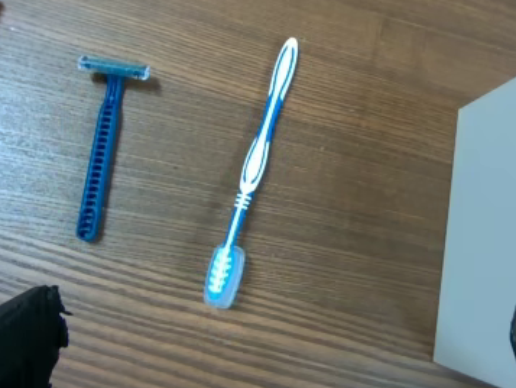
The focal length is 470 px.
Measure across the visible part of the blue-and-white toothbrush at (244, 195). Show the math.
Actual size ≈ 18.0 cm
Endpoints: (216, 305), (283, 45)
Size in the image = √((283 − 216)² + (305 − 45)²) = 268 px
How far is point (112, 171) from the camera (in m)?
0.295
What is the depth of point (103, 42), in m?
0.314
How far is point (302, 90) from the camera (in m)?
0.337
